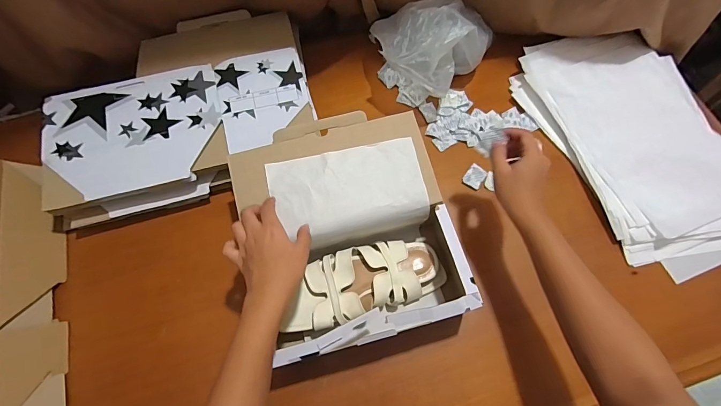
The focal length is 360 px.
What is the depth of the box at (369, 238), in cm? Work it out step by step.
Opposite edges: (319, 120), (379, 339)
Real span: about 33.3 cm
Apparent span = sqrt((379 - 319)^2 + (339 - 120)^2) = 227 px
Depth = focal length * real span / apparent span = 360 * 33.3 / 227 = 52.8 cm
